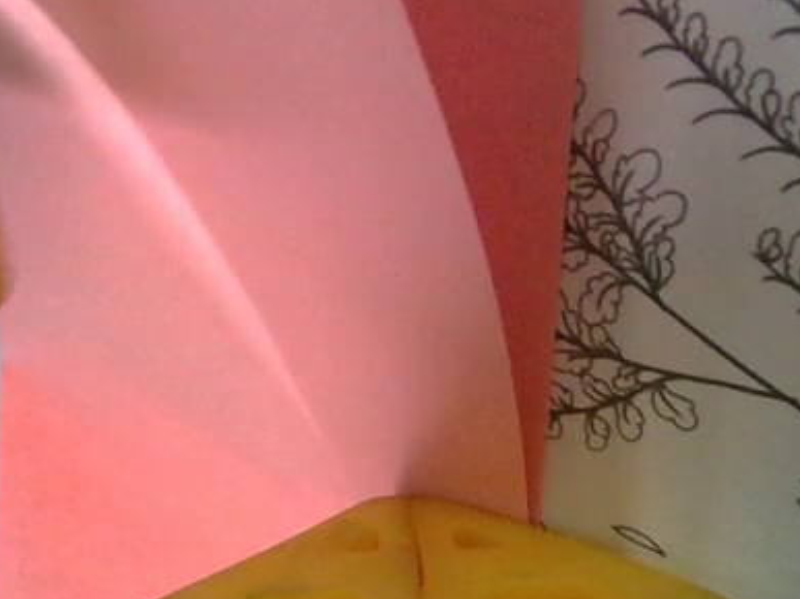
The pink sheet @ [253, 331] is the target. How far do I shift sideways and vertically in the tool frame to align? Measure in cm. Go 2.0 centimetres to the left and 2.1 centimetres up.
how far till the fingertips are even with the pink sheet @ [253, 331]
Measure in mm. The pink sheet @ [253, 331] is 11 millimetres ahead.
